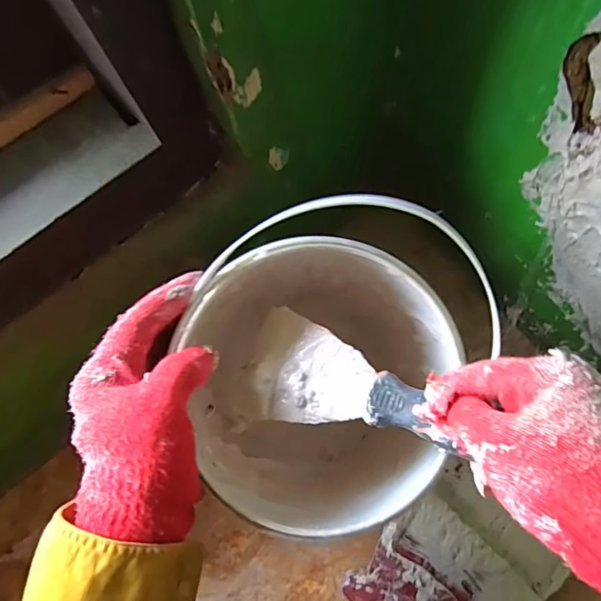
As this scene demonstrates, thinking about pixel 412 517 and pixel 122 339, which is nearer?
pixel 122 339

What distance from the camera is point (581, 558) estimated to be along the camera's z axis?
168 mm

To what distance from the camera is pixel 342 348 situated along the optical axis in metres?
0.292

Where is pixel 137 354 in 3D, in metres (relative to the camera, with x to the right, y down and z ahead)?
(-0.089, 0.031, 0.268)

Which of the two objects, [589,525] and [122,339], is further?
[122,339]

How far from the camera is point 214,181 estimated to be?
0.372 meters

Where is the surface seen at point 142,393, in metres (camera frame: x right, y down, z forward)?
(-0.080, 0.048, 0.245)

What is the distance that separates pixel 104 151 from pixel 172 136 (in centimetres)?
4.5

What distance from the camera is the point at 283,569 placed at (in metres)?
0.433

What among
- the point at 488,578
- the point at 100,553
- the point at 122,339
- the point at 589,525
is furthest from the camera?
the point at 488,578

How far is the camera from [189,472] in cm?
25.3

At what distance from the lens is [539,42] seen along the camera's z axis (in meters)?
0.283

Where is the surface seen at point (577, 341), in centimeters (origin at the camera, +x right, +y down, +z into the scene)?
(26.5, 3.9, 42.5)

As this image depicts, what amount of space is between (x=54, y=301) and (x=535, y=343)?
1.455 feet

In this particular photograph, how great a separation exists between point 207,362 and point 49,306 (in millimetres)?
160

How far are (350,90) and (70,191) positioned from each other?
0.223 m

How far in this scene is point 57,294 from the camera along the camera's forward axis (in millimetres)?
358

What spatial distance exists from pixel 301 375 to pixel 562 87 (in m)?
0.242

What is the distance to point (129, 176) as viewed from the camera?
32.2 cm

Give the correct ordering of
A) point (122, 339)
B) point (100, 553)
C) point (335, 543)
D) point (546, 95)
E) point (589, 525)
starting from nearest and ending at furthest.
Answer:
point (589, 525)
point (100, 553)
point (122, 339)
point (546, 95)
point (335, 543)

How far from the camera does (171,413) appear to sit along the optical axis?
0.781 ft

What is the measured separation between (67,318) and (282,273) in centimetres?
16.8

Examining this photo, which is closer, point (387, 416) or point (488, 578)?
point (387, 416)
